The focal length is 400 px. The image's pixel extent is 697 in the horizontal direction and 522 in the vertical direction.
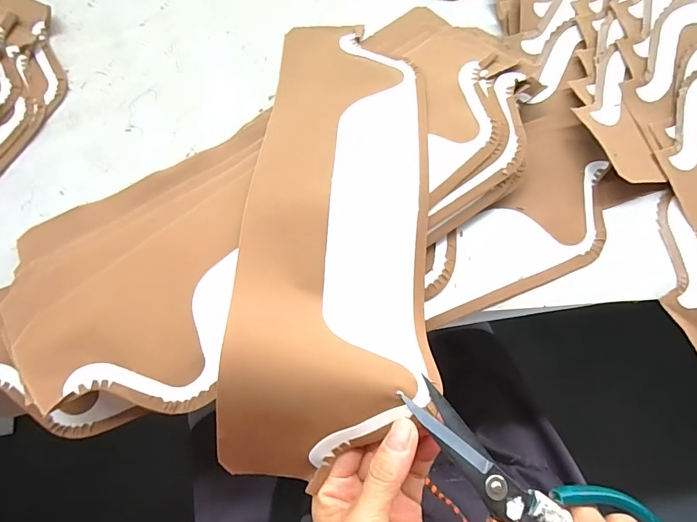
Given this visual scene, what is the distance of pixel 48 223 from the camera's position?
1.042ft

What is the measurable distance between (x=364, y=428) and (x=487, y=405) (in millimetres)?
302

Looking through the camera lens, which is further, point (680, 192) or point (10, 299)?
point (680, 192)

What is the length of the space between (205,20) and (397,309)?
33.5 cm

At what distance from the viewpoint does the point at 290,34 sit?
1.242 feet

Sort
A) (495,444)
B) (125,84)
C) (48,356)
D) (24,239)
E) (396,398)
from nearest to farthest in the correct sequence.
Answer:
(396,398)
(48,356)
(24,239)
(125,84)
(495,444)

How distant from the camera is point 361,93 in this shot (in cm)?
32.9

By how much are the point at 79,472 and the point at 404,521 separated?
1.130 meters

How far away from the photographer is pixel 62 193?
325 millimetres

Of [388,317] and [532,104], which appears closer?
[388,317]

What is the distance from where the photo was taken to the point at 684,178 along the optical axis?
31.9 centimetres

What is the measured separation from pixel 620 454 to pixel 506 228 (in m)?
1.403

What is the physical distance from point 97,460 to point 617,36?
135.9 cm

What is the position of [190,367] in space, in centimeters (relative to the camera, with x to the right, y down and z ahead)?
(-9.8, 6.6, 24.8)

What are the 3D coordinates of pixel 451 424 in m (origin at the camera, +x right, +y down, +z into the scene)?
(0.057, 0.091, 0.221)

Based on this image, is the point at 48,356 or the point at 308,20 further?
the point at 308,20

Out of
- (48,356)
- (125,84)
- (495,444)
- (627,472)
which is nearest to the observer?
(48,356)

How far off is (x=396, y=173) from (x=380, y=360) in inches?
5.32

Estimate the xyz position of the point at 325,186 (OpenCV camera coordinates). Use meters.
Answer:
(-0.017, -0.054, 0.286)

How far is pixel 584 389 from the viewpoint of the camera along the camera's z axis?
138.2 cm

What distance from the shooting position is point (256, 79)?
0.365 m

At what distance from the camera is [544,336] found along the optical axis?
4.822ft

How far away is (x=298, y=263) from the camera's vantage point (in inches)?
10.43
